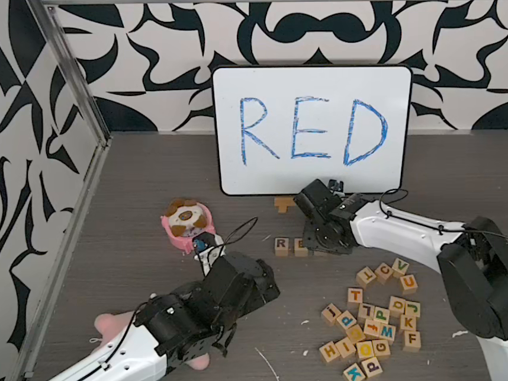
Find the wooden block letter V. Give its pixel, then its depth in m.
(397, 271), 0.948 m
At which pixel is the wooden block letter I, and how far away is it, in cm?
(346, 348), 84.2 cm
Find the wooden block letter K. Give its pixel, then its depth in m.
(354, 374), 0.812 m
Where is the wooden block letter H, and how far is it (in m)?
(329, 350), 0.840 m
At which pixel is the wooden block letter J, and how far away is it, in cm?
(332, 312), 88.6 cm
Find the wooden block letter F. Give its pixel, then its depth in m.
(412, 343), 0.850 m
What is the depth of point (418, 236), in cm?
60.9
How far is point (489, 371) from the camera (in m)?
0.634
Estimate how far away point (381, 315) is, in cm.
88.4
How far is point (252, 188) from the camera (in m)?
1.025
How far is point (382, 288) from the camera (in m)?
0.941
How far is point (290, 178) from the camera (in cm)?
101.4
